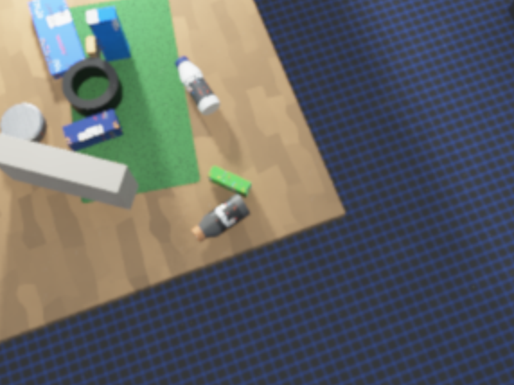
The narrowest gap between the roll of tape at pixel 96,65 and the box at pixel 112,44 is 0.7 in.
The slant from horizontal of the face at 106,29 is 89°.
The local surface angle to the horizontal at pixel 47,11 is 0°.
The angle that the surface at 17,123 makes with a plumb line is 90°.
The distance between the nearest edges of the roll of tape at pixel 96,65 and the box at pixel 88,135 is 0.5 in.
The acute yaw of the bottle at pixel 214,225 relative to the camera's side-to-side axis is 35°.
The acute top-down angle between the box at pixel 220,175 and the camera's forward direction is 65°.
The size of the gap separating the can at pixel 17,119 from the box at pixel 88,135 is 1.7 in.
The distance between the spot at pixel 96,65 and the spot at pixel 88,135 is 5.9 in.
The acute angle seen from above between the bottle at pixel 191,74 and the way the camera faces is 31°.
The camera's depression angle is 73°.
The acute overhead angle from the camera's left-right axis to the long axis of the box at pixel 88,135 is 21°.
